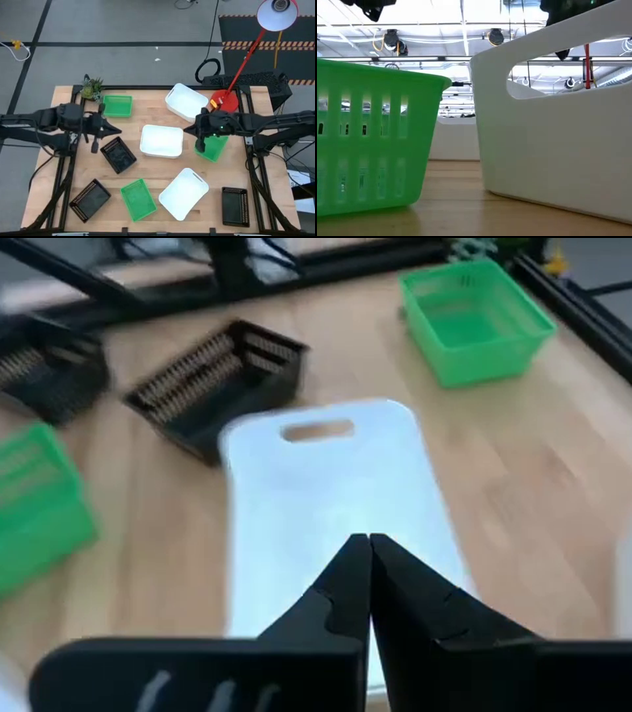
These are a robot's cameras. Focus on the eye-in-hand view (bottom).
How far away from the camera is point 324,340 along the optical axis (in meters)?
0.501

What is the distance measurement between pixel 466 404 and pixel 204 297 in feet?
1.197

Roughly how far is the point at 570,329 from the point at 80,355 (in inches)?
21.68

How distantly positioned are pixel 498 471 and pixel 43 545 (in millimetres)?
369

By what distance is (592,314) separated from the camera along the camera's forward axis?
45.1 centimetres

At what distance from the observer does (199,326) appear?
0.547 m

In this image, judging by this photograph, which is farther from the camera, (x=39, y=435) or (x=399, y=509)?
(x=39, y=435)

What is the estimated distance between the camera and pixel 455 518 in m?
0.337

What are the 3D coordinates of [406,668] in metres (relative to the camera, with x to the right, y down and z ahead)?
(0.015, 0.033, 0.072)

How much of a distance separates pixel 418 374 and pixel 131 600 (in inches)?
13.41

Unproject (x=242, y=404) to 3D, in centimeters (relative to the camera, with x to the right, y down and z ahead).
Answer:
(-6.4, -6.2, 37.8)

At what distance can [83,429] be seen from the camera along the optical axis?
0.448 meters

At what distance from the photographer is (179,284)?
57.9cm

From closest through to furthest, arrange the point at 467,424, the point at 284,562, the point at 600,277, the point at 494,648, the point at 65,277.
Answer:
the point at 494,648 < the point at 284,562 < the point at 467,424 < the point at 65,277 < the point at 600,277

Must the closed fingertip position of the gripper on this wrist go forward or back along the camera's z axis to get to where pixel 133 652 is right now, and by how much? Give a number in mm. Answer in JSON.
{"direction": "back", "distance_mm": 73}

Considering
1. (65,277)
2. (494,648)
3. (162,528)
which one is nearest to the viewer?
(494,648)

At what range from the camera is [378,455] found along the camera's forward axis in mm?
339

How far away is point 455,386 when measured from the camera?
0.427 meters

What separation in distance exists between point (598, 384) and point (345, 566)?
1.432ft

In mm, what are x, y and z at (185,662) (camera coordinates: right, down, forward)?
(-11, 16, 36)

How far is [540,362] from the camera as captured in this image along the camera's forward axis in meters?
0.439

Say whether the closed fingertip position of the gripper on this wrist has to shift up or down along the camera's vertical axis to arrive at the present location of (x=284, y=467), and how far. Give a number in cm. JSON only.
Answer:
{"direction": "up", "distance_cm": 2.5}

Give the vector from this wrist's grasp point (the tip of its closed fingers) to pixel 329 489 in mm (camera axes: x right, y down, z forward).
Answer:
(-2, -7, 236)

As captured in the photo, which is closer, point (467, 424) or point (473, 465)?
point (473, 465)

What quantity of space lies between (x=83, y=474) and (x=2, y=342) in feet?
0.766

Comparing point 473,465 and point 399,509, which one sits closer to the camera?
point 399,509

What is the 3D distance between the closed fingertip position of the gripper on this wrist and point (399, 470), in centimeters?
22.6
